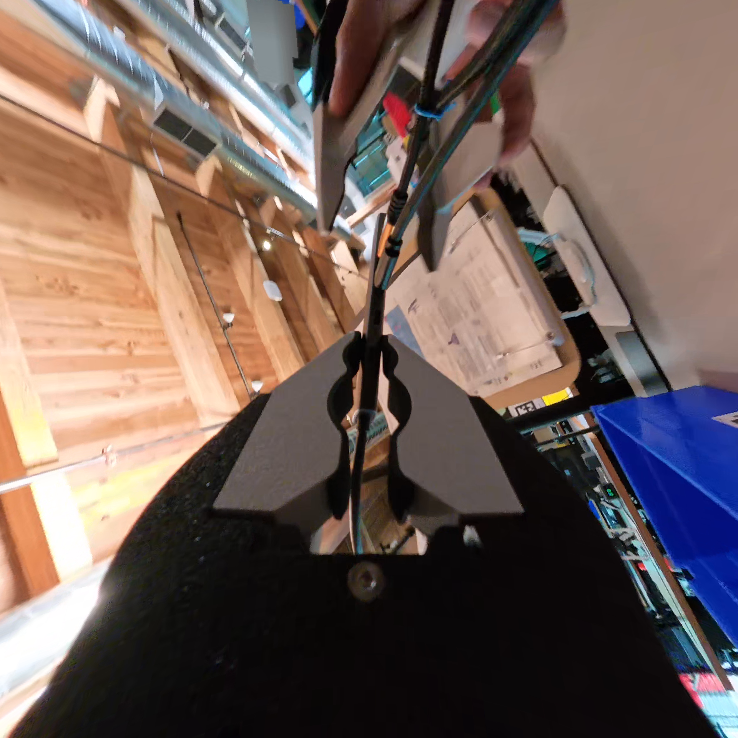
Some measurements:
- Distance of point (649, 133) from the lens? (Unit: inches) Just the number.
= 9.6
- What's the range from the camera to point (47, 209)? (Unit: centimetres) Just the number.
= 248.8
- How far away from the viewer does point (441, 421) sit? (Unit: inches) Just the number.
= 3.4
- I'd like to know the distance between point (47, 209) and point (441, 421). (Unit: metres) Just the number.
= 3.775
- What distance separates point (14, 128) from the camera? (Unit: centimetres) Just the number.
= 253.3
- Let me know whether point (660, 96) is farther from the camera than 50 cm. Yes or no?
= no
